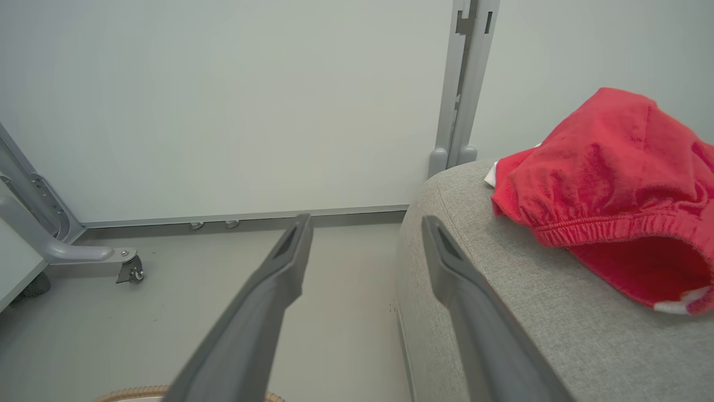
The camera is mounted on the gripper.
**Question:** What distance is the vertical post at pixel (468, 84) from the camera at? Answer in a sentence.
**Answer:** Measured from the camera, the vertical post at pixel (468, 84) is 55.9 cm away.

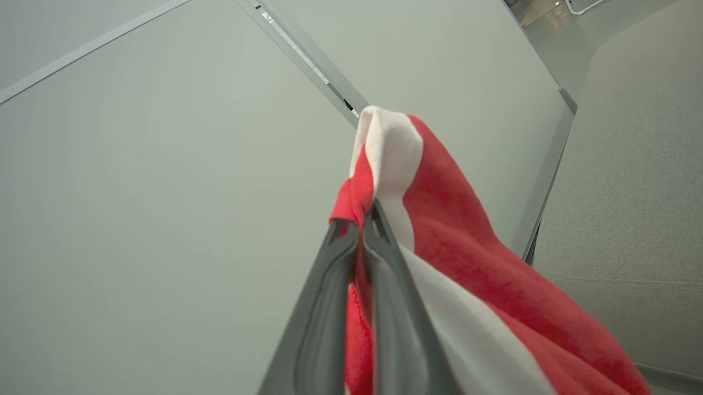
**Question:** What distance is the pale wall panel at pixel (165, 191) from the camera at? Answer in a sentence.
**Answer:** Measured from the camera, the pale wall panel at pixel (165, 191) is 48.0 cm away.

